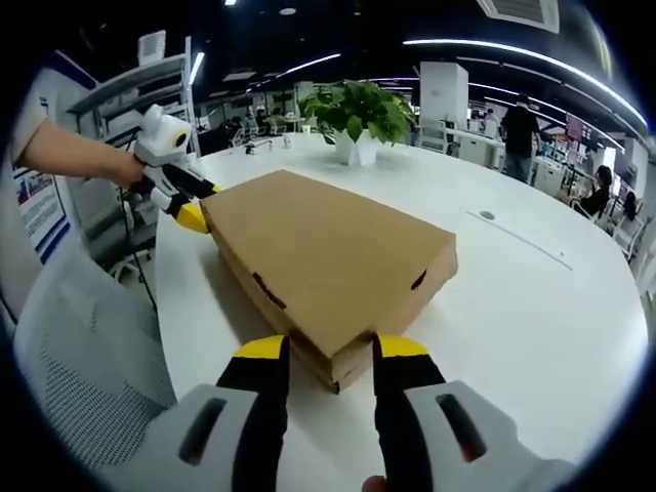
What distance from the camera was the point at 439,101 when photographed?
3968mm

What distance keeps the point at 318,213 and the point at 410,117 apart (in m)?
0.617

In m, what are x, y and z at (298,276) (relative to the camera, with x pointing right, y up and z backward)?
(-0.019, -0.021, -0.136)

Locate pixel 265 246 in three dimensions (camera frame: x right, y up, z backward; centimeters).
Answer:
(-4.9, -0.3, -16.3)

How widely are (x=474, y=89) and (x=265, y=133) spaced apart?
616.5cm

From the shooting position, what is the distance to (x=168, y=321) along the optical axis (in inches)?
8.03

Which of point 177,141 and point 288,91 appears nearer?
point 177,141

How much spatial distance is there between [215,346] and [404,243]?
0.679 ft

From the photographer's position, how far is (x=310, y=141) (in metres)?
1.197

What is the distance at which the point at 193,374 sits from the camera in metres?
0.153

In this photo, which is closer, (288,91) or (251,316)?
(251,316)

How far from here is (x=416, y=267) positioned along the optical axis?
137 mm

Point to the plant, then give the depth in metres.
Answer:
(354,113), 0.544 metres

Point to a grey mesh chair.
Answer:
(82,359)

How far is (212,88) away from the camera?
4.509 metres

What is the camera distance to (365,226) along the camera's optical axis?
0.592ft

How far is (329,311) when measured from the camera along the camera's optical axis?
0.371 ft

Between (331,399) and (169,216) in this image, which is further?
(169,216)

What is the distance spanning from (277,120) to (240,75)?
199.3 centimetres
